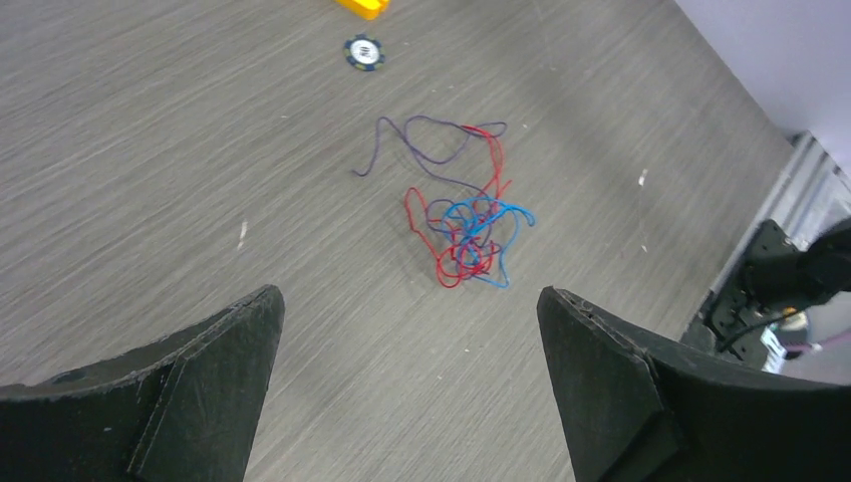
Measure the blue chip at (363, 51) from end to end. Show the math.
Real size ≈ 3.9 cm
Opposite edges: (356, 36), (373, 70)
Size in the image = √((373 - 356)² + (70 - 36)²) = 38 px
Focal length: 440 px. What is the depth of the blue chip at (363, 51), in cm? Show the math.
Depth = focal length · real size / size in the image = 440 · 3.9 / 38 = 45.2 cm
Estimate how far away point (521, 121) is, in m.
0.475
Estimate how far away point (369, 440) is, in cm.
34.4
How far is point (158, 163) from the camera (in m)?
0.340
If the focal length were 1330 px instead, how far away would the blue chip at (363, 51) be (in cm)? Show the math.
Depth = focal length · real size / size in the image = 1330 · 3.9 / 38 = 136.5 cm
